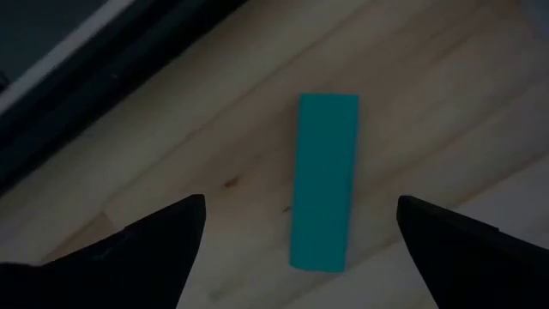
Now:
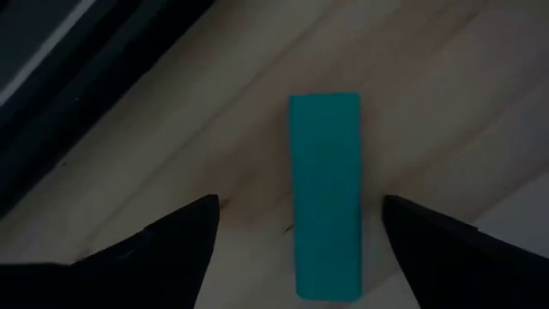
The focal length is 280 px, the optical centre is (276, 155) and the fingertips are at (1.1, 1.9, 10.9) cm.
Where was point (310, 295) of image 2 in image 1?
[300, 266]
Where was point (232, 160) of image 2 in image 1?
[243, 145]
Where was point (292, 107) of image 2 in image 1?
[301, 104]
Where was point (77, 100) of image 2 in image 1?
[116, 77]
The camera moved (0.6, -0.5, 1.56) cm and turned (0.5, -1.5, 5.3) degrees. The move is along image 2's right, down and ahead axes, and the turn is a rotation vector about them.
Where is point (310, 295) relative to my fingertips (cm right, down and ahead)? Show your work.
In image 1: (300, 266)
Lens distortion: small
With the camera's turn undone = (300, 266) rotated by (-0.5, 1.5, -5.3) degrees = (318, 266)
Shift in y = 266 − 295 = -29 px
Pixels from centre = 266 − 155 = 111 px
Depth = (focal length × move down − pixels from centre × move ahead) / shift = (280 × (-0.5) − 111 × 1.56) / (-29) = (-140 − 173.16) / (-29) = -313.16 / (-29) = 10.8 cm
Right of the camera = (x − centre x) × depth / focal length = (310 − 276) × 10.8 / 280 = 1.3 cm
Down from the camera = (y − centre y) × depth / focal length = (295 − 155) × 10.8 / 280 = 5.4 cm
Offset = (right, down, depth) − fingertips = (1.3, 5.4, 10.8) − (1.1, 1.9, 10.9) = (0.2, 3.5, -0.1) cm
Is that point where the fingertips would close? no
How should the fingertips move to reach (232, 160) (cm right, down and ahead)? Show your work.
In image 1: (243, 145)
Lens distortion: small
With the camera's turn undone = (243, 145) rotated by (-0.5, 1.5, -5.3) degrees = (250, 150)
Shift in x = 250 − 232 = 18 px
Pixels from centre = 250 − 276 = -26 px
Depth = (focal length × move right − pixels from centre × move ahead) / shift = (280 × 0.6 − (-26) × 1.56) / 18 = (168 − (-40.56)) / 18 = 208.56 / 18 = 11.6 cm
Right of the camera = (x − centre x) × depth / focal length = (232 − 276) × 11.6 / 280 = -1.8 cm
Down from the camera = (y − centre y) × depth / focal length = (160 − 155) × 11.6 / 280 = 0.2 cm
Offset = (right, down, depth) − fingertips = (-1.8, 0.2, 11.6) − (1.1, 1.9, 10.9) = (-2.9, -1.7, 0.7) cm
Is that point where the fingertips would close? maybe
